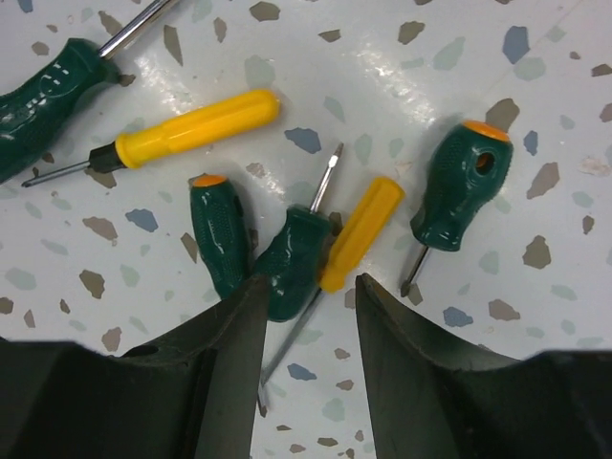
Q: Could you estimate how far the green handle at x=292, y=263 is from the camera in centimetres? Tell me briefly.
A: Looks like 18.8 cm.
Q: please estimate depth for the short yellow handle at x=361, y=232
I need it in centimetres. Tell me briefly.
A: Depth: 18.9 cm.
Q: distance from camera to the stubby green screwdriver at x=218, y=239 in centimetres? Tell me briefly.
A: Estimated at 18.8 cm.
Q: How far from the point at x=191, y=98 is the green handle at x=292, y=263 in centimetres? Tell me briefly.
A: 9.8 cm
